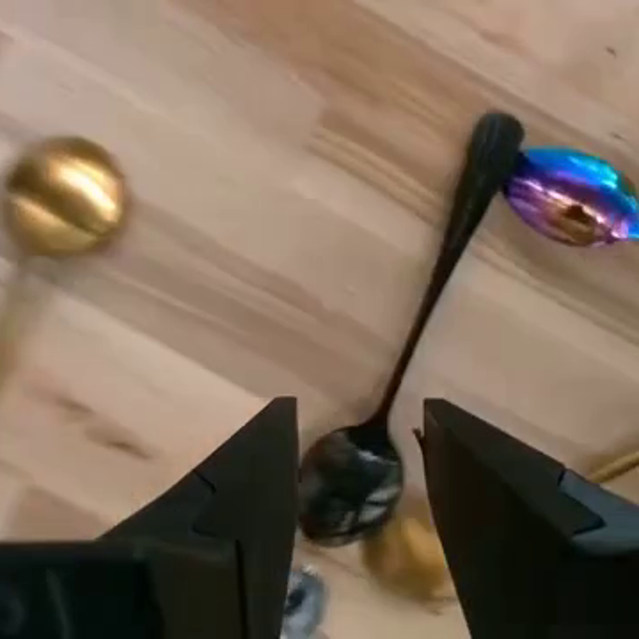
Prompt: If someone looked at this image through the back of the sheet, on which side of the black spoon located at x=418, y=338 would they see the iridescent spoon located at x=568, y=197, left or right?
Response: left

Prompt: To narrow the gap between the black spoon located at x=418, y=338 and the iridescent spoon located at x=568, y=197 by nudging only the iridescent spoon located at x=568, y=197, which side of the iridescent spoon located at x=568, y=197 do you touch, right or left, in the camera's view?
Response: right

